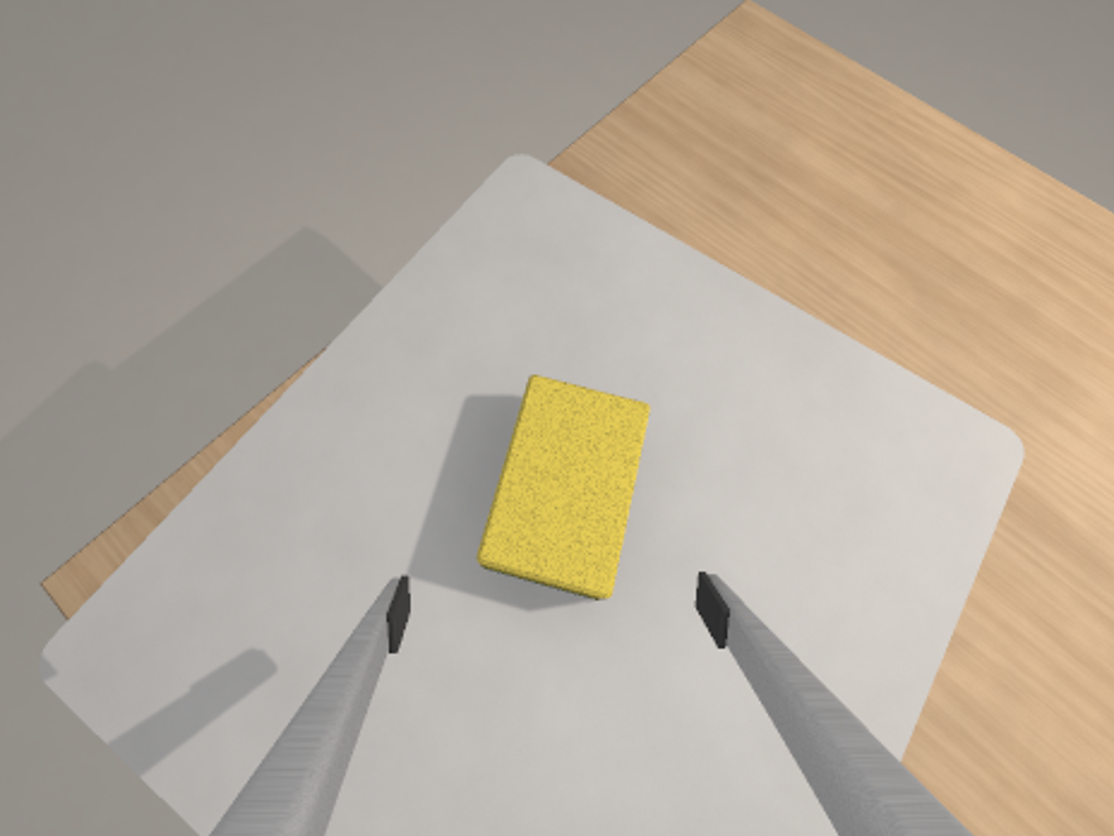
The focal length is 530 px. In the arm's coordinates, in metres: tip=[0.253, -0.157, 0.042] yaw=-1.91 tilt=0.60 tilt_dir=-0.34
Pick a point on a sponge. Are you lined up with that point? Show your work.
Sponge: at (565, 488)
Where the gripper would land if lowered vertically: (537, 600)
Offset right in the image ≈ 0.013 m
Offset up in the image ≈ 0.047 m
Image right, in the arm's axes = (cos(yaw), sin(yaw)) = (cos(-1.91), sin(-1.91)) = (-0.333, -0.943)
Image up, in the arm's axes = (-sin(yaw), cos(yaw)) = (0.943, -0.333)
Move = offset right · image right + offset up · image up = 0.013 · (-0.333, -0.943) + 0.047 · (0.943, -0.333) = (0.040, -0.028) m
Goal = tip + move = (0.253, -0.157) + (0.040, -0.028) = (0.293, -0.185) m
Length of the move = √(0.040² + (-0.028)²) = 0.049 m
Lined up (within 0.02 m)? 0.049 ≥ 0.02, so no
